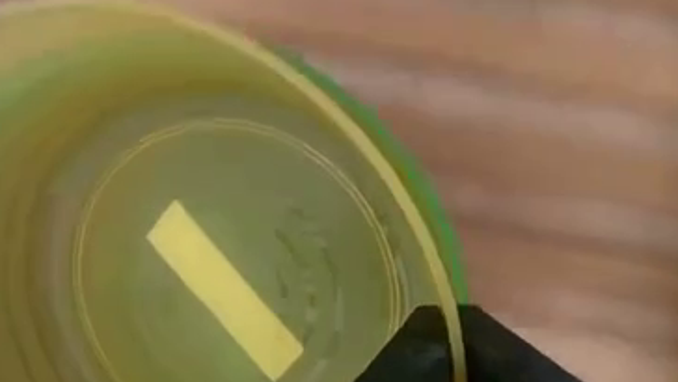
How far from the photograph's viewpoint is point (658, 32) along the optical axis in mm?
157

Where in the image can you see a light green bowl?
(425, 196)

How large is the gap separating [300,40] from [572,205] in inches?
3.48

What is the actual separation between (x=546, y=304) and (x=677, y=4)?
8.8 centimetres

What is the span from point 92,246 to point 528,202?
0.111m

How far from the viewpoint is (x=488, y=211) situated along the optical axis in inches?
6.54

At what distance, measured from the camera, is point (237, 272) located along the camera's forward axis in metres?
0.134

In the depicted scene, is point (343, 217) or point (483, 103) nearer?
point (343, 217)

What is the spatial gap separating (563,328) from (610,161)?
49 mm

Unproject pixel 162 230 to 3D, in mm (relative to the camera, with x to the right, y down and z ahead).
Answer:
(-38, 9, 136)

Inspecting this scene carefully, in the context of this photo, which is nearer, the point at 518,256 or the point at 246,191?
the point at 246,191

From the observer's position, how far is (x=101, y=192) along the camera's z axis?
0.451 feet

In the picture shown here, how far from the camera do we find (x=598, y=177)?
0.529 feet

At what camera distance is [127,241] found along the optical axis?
0.138 metres

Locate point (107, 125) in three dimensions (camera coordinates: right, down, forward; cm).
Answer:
(-4.8, -1.3, 13.1)

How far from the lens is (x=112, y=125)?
0.132 meters

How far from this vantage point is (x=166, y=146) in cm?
13.3
